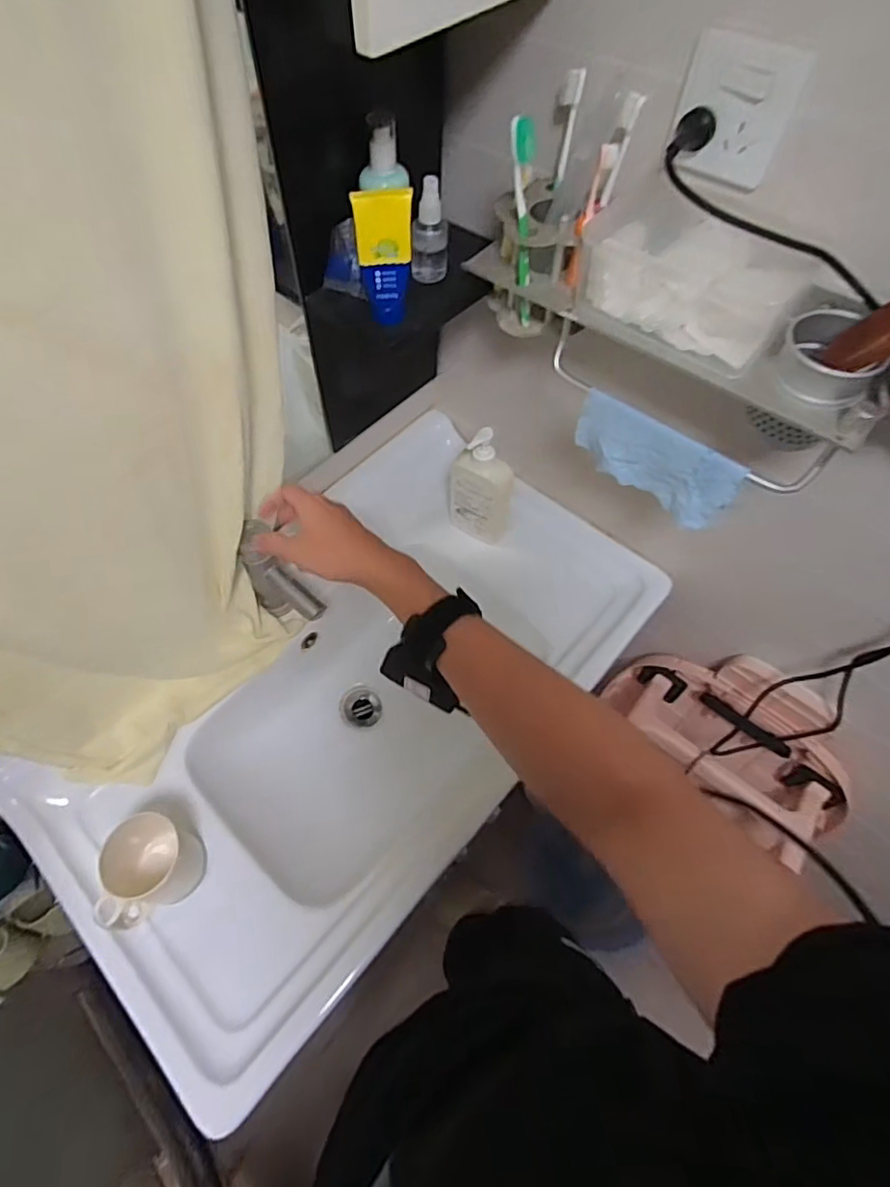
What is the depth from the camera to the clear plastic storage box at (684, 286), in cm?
50.7
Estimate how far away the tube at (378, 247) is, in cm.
55.6
